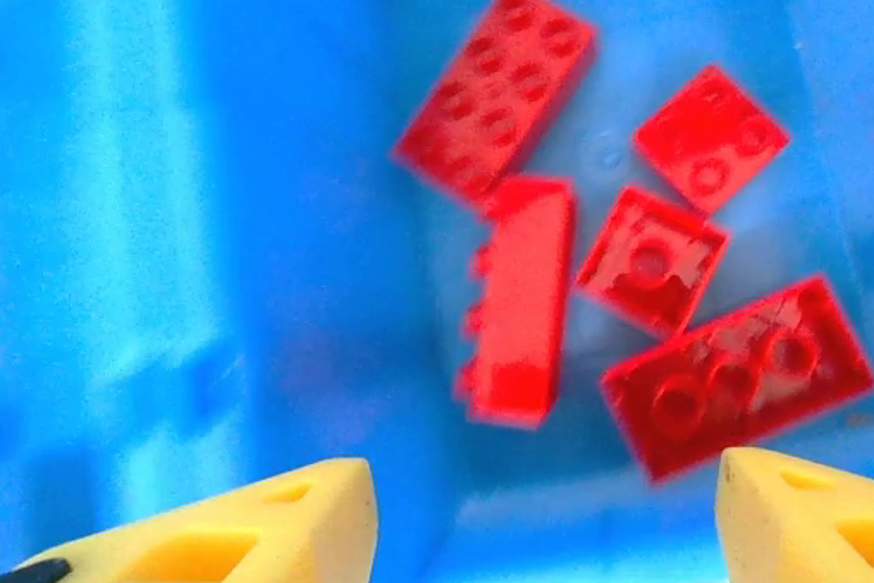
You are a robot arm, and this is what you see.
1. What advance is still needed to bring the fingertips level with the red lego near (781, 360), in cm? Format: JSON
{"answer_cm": 7.5}
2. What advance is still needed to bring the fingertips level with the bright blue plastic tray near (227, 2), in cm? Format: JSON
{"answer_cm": 6.7}
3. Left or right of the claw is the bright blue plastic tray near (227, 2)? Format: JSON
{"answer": "left"}
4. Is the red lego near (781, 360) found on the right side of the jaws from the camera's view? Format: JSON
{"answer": true}
